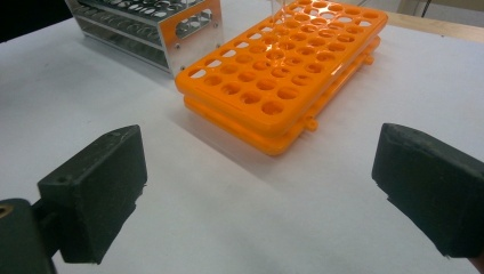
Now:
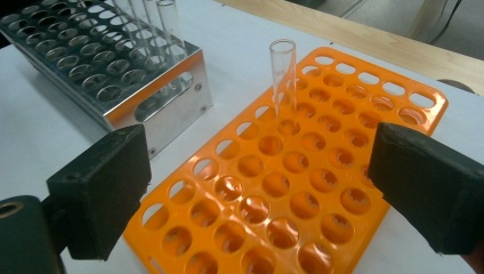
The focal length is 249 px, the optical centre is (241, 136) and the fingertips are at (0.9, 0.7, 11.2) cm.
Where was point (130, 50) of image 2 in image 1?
out of view
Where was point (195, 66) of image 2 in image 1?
[214, 6]
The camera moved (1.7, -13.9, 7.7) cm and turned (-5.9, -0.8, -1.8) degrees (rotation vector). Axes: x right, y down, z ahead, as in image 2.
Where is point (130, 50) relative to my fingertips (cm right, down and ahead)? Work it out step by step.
Match in image 1: out of view, so can't triangulate
Depth ≈ 22.6 cm
Right of the camera = (x - centre x) × depth / focal length = (130 - 241) × 22.6 / 249 = -10.1 cm
Down from the camera = (y - centre y) × depth / focal length = (50 - 136) × 22.6 / 249 = -7.8 cm
From the fingertips = (right, down, depth) - fingertips = (-10.1, -7.8, 22.6) - (0.9, 0.7, 11.2) = (-11.0, -8.5, 11.4) cm
Would closing now pinch that exact spot? no
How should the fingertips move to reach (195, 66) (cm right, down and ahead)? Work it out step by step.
Match in image 1: (214, 6)
Lens distortion: small
Corrected for the turn = (214, 6) rotated by (5.9, 0.8, 1.8) degrees = (221, -29)
Shift in y = -29 - 66 = -95 px
Pixels from centre = -29 - 136 = -165 px
Depth = (focal length × move down - pixels from centre × move ahead) / shift = (249 × (-13.9) - (-165) × 7.7) / (-95) = (-3461.1 - (-1270.5)) / (-95) = -2190.6 / (-95) = 23.1 cm
Right of the camera = (x - centre x) × depth / focal length = (195 - 241) × 23.1 / 249 = -4.3 cm
Down from the camera = (y - centre y) × depth / focal length = (66 - 136) × 23.1 / 249 = -6.5 cm
From the fingertips = (right, down, depth) - fingertips = (-4.3, -6.5, 23.1) - (0.9, 0.7, 11.2) = (-5.2, -7.2, 11.9) cm
Would closing now pinch that exact spot? no
